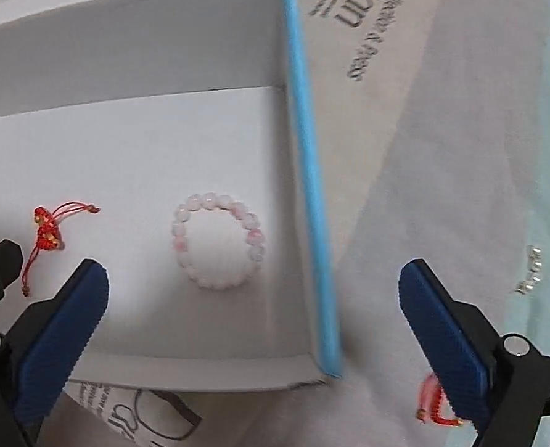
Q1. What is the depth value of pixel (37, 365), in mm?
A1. 70 millimetres

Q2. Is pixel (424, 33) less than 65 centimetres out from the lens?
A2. yes

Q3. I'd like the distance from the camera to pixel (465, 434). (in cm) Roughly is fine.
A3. 24 centimetres

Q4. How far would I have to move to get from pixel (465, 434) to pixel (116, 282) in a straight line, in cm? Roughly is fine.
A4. 30 centimetres

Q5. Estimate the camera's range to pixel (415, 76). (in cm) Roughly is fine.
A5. 32 centimetres

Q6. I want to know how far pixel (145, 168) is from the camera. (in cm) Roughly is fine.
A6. 30 centimetres

